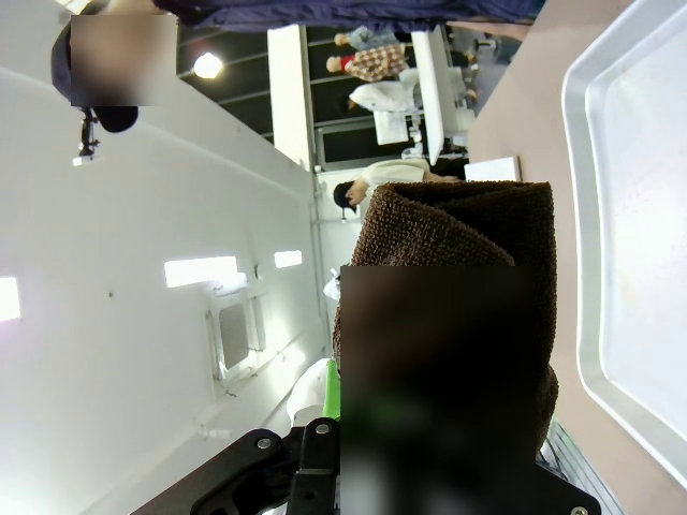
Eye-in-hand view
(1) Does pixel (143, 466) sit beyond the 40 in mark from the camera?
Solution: yes
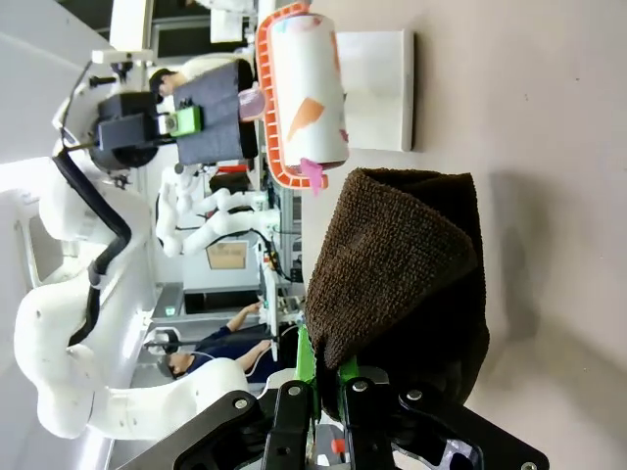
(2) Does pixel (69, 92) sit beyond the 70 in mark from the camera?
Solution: yes
